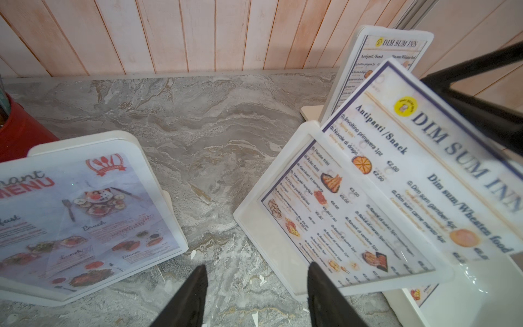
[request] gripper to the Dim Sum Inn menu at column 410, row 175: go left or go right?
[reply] I'd say right.
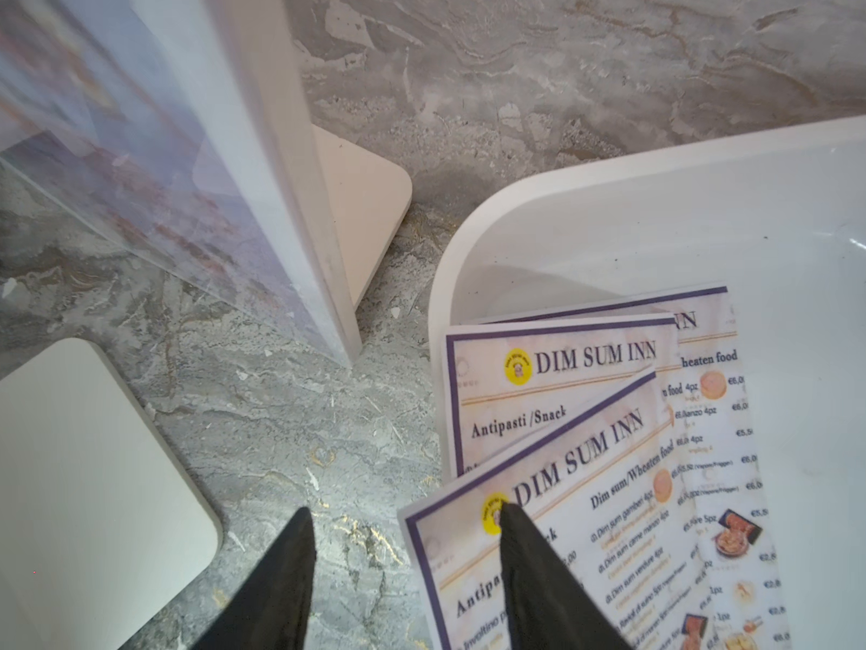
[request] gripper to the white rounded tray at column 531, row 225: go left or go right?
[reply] I'd say right.
